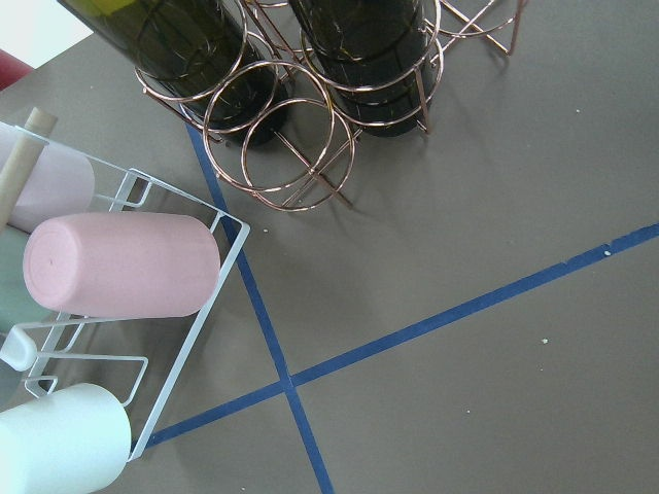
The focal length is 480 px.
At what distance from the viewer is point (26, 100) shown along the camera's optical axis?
49.5 centimetres

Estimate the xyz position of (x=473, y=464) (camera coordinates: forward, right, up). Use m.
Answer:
(0.347, 0.104, -0.156)

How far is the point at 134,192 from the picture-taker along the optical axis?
0.45 meters

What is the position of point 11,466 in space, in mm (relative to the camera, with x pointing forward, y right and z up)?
(258, -173, -118)

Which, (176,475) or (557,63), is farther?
(176,475)

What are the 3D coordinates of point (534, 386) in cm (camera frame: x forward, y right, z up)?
(34.3, 14.7, -9.8)

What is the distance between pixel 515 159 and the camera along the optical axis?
366 millimetres

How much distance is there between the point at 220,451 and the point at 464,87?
0.36 metres

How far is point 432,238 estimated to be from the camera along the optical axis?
374mm

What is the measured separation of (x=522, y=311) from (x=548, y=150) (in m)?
0.12

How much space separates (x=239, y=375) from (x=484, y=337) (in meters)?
0.20

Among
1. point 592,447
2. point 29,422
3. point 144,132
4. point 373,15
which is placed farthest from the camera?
point 144,132

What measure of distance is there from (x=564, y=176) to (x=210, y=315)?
30.4 cm

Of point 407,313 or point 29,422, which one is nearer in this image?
point 29,422

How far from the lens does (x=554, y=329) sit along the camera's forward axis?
0.34 metres

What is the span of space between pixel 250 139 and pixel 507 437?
30.5 cm

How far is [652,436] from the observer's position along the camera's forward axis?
0.32 m

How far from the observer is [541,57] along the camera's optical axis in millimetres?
370

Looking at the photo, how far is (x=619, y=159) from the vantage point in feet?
1.14

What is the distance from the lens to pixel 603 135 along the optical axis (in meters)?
0.35

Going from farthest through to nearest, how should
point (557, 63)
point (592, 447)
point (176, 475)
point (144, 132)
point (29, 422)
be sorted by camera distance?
1. point (144, 132)
2. point (176, 475)
3. point (557, 63)
4. point (592, 447)
5. point (29, 422)

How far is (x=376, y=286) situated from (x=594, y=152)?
0.19 m
